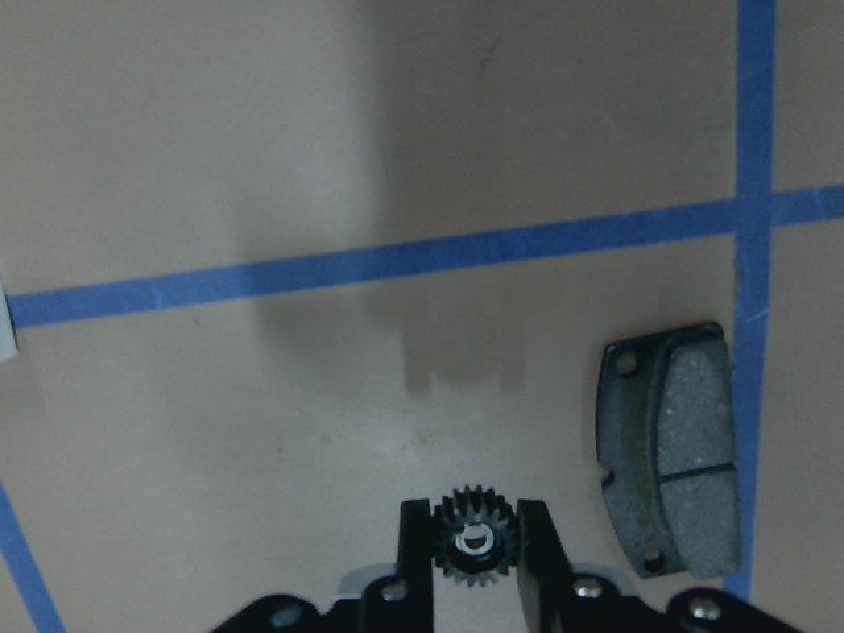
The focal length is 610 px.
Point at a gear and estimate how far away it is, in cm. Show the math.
Location: (476, 543)
Opposite edges: (437, 536), (517, 536)
Apparent span = 517 - 437 = 80 px
True span ≈ 1.8 cm
Distance = focal length × true span / apparent span = 610 × 1.8 / 80 = 13.7 cm
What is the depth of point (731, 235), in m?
0.17
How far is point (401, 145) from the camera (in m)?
0.16
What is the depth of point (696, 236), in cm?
17.4
